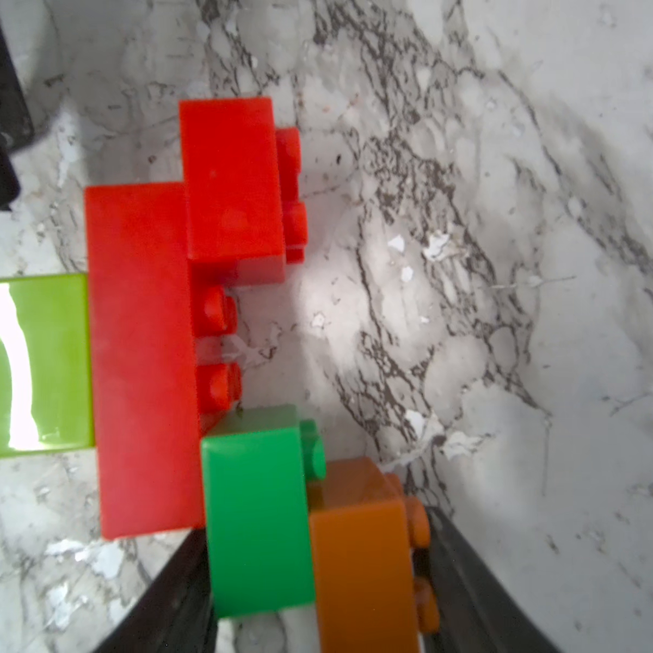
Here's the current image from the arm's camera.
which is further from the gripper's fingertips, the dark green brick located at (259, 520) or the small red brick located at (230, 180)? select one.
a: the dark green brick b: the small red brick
b
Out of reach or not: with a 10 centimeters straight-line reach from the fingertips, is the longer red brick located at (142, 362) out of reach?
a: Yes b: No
b
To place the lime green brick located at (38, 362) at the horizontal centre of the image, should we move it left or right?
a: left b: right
b
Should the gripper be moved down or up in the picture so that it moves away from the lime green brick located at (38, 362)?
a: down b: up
a
